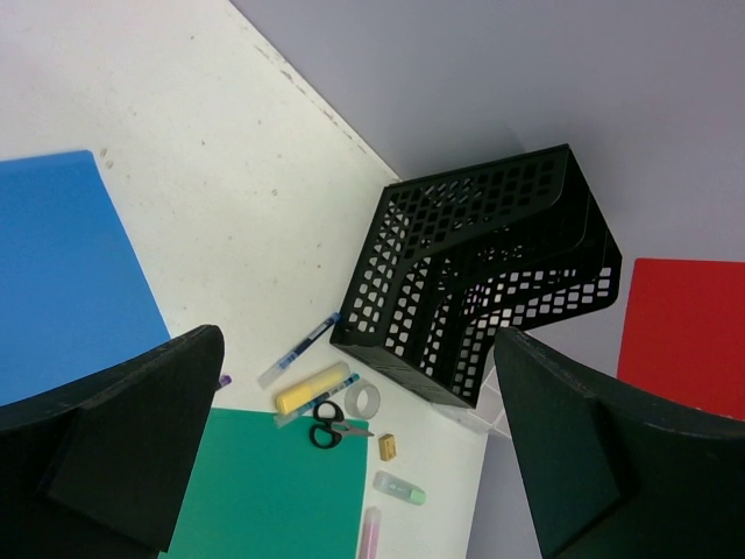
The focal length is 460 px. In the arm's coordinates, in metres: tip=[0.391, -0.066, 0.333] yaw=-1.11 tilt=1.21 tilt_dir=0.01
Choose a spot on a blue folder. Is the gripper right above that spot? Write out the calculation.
Blue folder: pixel (78, 309)
Going straight down, the gripper lands at: (60, 337)
Offset right in the picture: about 0.012 m
Offset up in the picture: about 0.023 m
Picture right, in the arm's axes = (cos(yaw), sin(yaw)) = (cos(-1.11), sin(-1.11)) = (0.445, -0.896)
Picture up, in the arm's axes = (-sin(yaw), cos(yaw)) = (0.896, 0.445)
Move = offset right * picture right + offset up * picture up = 0.012 * (0.445, -0.896) + 0.023 * (0.896, 0.445) = (0.026, -0.001) m
New position = tip + move = (0.391, -0.066) + (0.026, -0.001) = (0.417, -0.067) m
Length of the move = sqrt(0.026^2 + (-0.001)^2) = 0.026 m
Lined up (within 0.02 m)? 0.026 >= 0.02, so no
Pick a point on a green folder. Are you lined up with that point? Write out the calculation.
Green folder: pixel (270, 495)
Going straight down, the gripper lands at: (60, 337)
Offset right in the picture: about 0.214 m
Offset up in the picture: about -0.176 m
Picture right, in the arm's axes = (cos(yaw), sin(yaw)) = (cos(-1.11), sin(-1.11)) = (0.445, -0.896)
Picture up, in the arm's axes = (-sin(yaw), cos(yaw)) = (0.896, 0.445)
Move = offset right * picture right + offset up * picture up = 0.214 * (0.445, -0.896) + (-0.176) * (0.896, 0.445) = (-0.062, -0.270) m
New position = tip + move = (0.391, -0.066) + (-0.062, -0.270) = (0.329, -0.336) m
Length of the move = sqrt((-0.062)^2 + (-0.270)^2) = 0.277 m
Lined up (within 0.02 m)? 0.277 >= 0.02, so no
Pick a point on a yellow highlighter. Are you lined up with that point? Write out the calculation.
Yellow highlighter: pixel (300, 393)
Going straight down, the gripper lands at: (60, 337)
Offset right in the picture: about 0.245 m
Offset up in the picture: about -0.065 m
Picture right, in the arm's axes = (cos(yaw), sin(yaw)) = (cos(-1.11), sin(-1.11)) = (0.445, -0.896)
Picture up, in the arm's axes = (-sin(yaw), cos(yaw)) = (0.896, 0.445)
Move = offset right * picture right + offset up * picture up = 0.245 * (0.445, -0.896) + (-0.065) * (0.896, 0.445) = (0.051, -0.248) m
New position = tip + move = (0.391, -0.066) + (0.051, -0.248) = (0.442, -0.314) m
Length of the move = sqrt(0.051^2 + (-0.248)^2) = 0.253 m
Lined up (within 0.02 m)? 0.253 >= 0.02, so no
